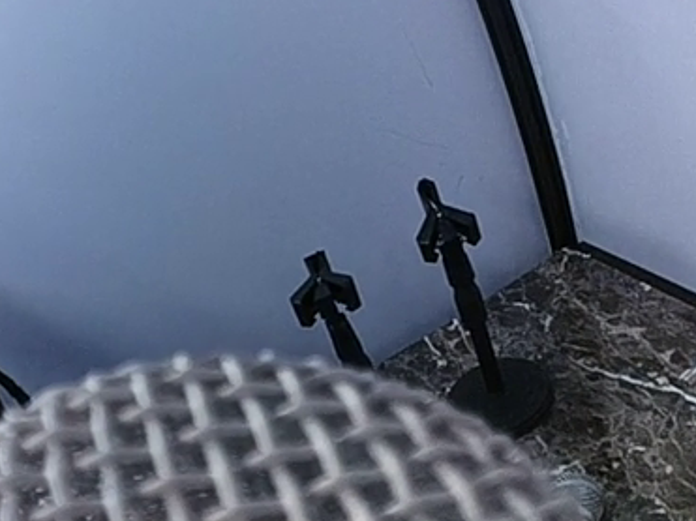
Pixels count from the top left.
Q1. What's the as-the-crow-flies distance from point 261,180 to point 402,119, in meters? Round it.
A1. 0.18 meters.

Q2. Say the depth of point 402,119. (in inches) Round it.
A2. 29 inches.

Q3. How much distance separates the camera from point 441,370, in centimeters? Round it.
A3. 71 centimeters.

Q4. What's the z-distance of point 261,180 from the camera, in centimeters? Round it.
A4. 69 centimeters.

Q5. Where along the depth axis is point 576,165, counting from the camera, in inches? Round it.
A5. 31 inches.

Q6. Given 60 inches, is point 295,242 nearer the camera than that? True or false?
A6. True.

